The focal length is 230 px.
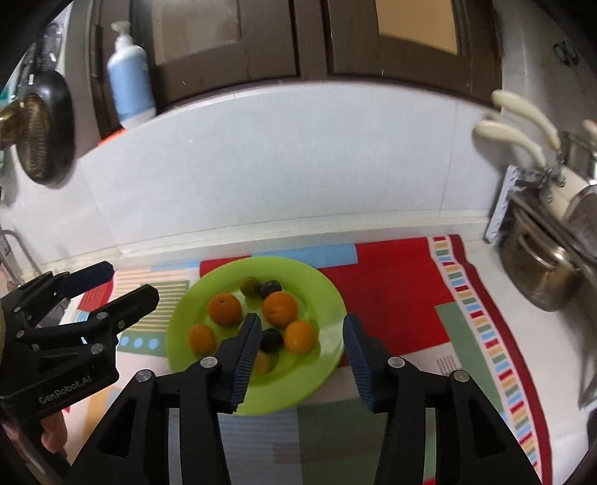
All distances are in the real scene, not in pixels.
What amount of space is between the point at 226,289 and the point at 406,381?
27.3 cm

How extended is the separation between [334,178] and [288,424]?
0.954 ft

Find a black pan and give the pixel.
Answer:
(45, 126)

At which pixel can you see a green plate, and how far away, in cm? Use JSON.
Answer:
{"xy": [299, 388], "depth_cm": 18.9}

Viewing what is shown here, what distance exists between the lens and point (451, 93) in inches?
9.77

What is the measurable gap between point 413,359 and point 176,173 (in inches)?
14.58

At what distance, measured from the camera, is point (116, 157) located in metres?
0.228

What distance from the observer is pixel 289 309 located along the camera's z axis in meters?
0.240

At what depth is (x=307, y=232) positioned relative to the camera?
0.329 metres

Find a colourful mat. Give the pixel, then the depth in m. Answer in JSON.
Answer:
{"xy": [403, 284], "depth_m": 0.290}

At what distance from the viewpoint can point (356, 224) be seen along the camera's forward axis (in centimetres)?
33.0

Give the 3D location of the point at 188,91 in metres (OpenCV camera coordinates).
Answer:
(-0.167, -0.243, 0.241)

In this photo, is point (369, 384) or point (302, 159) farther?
point (302, 159)

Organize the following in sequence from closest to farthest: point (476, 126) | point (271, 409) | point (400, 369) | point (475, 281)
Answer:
point (400, 369) → point (271, 409) → point (476, 126) → point (475, 281)

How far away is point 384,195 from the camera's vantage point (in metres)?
0.309

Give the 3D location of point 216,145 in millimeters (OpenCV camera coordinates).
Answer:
(-106, -138, 247)

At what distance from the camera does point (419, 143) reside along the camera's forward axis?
0.256 metres

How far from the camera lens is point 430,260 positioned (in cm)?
31.6

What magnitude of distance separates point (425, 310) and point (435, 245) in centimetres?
12.4

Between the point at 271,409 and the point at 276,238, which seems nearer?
the point at 271,409
